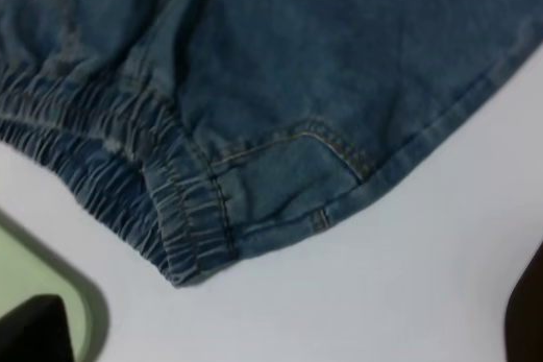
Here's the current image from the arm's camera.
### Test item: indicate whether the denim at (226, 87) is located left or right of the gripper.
Left.

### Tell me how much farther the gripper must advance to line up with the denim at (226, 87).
268 mm.

